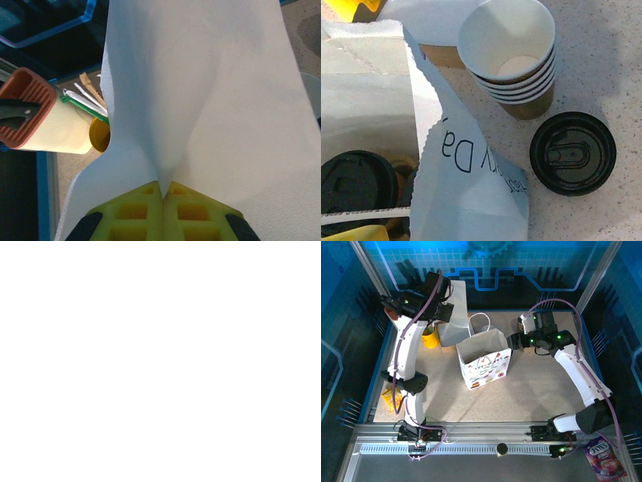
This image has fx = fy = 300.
Input: Using depth, how far is the black-lidded takeout coffee @ [351, 184] from the loose lid @ [572, 153]? (Unit: inches) No need to be exact. Return JSON.
Output: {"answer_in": 9}
Input: What's the distance to the spot at pixel [449, 80] from the camera position? (Unit: inches) No need to be exact. Return JSON.
Output: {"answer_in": 17}
Input: What's the distance from my viewpoint to the spot at pixel [615, 182]? (Unit: inches) No need to be exact. Return JSON.
Output: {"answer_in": 13}
Input: Is the distance from the camera to the bag @ [461, 234] smaller than the distance from the camera to the black-lidded takeout coffee @ [351, 184]? Return JSON.
Output: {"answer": true}
